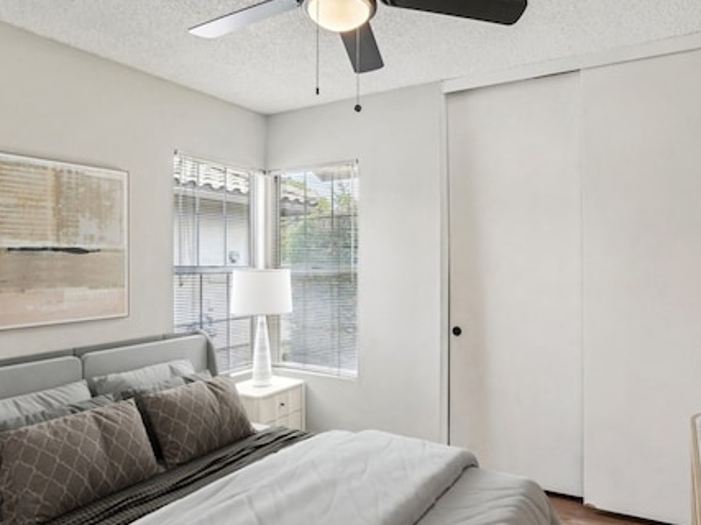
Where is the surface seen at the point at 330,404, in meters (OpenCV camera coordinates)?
(-0.14, 1.04, 3.94)

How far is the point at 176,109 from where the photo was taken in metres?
3.46

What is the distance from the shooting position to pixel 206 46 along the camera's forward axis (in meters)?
2.83

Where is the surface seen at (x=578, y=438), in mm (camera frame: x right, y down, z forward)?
(1330, 1023, 3037)

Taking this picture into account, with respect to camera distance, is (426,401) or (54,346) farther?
(426,401)

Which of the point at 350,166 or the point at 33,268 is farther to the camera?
the point at 350,166

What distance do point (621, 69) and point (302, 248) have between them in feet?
8.11

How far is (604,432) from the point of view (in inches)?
113

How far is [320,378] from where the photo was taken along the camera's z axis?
157 inches

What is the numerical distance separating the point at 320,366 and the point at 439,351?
1.02 meters

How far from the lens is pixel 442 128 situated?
3.42 metres

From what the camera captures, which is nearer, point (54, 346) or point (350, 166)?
point (54, 346)

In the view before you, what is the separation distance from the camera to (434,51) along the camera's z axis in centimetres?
290

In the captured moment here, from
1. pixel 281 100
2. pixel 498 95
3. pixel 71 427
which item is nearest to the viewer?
pixel 71 427

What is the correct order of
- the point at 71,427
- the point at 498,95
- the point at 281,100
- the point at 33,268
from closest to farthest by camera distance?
1. the point at 71,427
2. the point at 33,268
3. the point at 498,95
4. the point at 281,100

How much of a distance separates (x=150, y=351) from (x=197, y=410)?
2.39ft

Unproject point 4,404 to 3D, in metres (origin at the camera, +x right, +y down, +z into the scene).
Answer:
(-1.46, 0.60, 2.33)

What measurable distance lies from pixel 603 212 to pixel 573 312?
0.60m

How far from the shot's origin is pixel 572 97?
3003 millimetres

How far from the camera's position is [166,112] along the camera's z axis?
11.1 feet

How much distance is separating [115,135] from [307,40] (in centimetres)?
126

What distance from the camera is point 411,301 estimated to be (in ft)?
11.7

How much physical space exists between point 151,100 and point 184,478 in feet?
7.30
